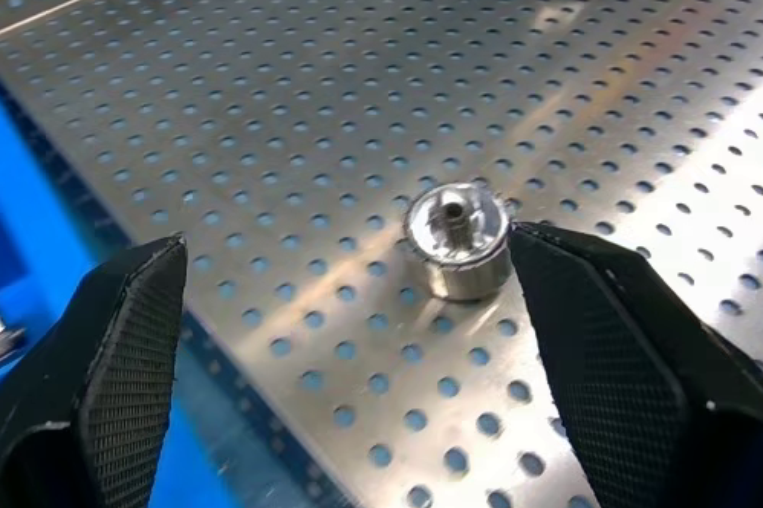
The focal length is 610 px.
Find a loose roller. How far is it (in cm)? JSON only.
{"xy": [459, 242], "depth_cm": 20.4}
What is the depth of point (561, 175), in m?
0.25
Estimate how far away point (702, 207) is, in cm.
23.4
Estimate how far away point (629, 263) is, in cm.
7.9
